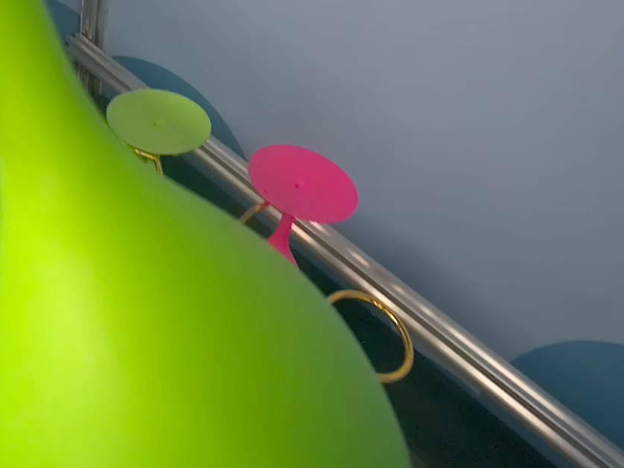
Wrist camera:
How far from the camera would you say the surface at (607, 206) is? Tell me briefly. Relative to the camera, the surface at (607, 206) sits at a depth of 546 millimetres.
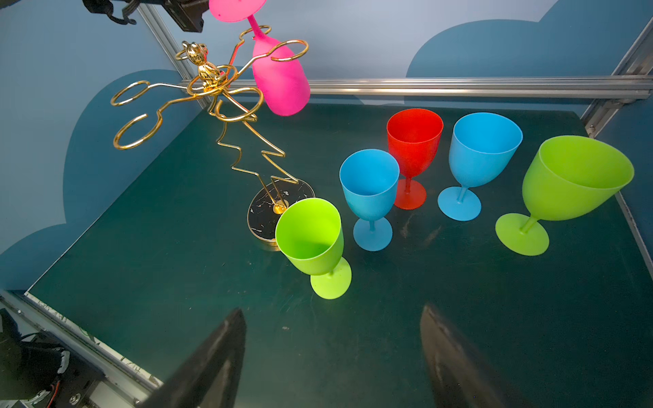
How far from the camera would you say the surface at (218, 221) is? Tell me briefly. Relative to the camera, the surface at (218, 221) sits at a depth of 543 millimetres.
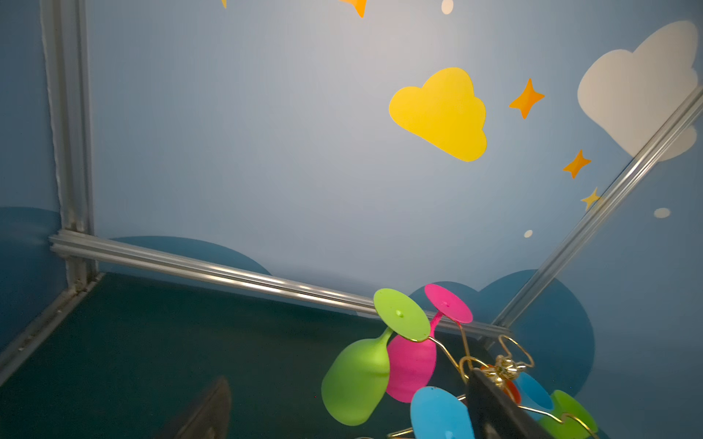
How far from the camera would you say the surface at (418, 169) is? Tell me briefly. Relative to the camera, the surface at (418, 169) sits at a depth of 552 millimetres.
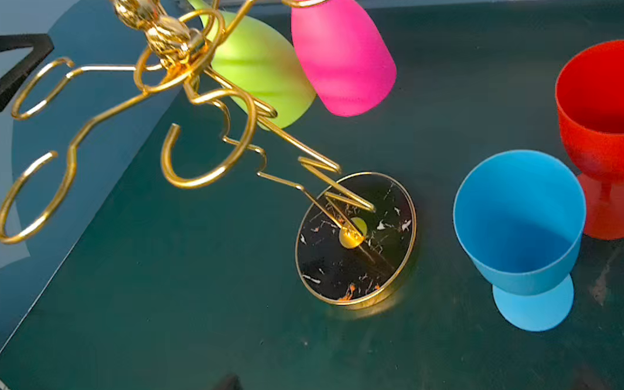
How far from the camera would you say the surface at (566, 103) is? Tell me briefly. Relative to the camera, the surface at (566, 103) sits at a depth of 268 millimetres.
